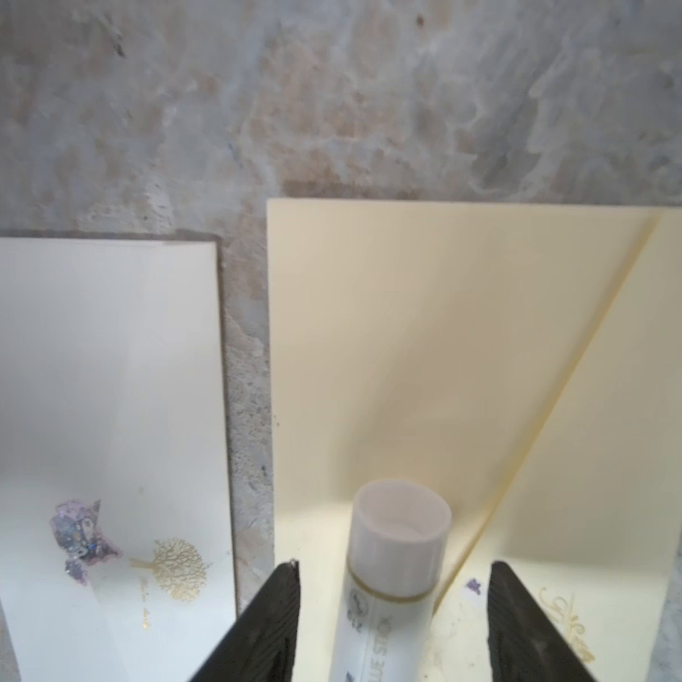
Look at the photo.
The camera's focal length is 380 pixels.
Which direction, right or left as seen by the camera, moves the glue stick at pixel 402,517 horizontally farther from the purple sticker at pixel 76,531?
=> Right
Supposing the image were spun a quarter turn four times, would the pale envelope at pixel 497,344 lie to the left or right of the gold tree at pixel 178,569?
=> Right
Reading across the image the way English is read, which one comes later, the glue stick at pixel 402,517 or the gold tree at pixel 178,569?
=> The glue stick
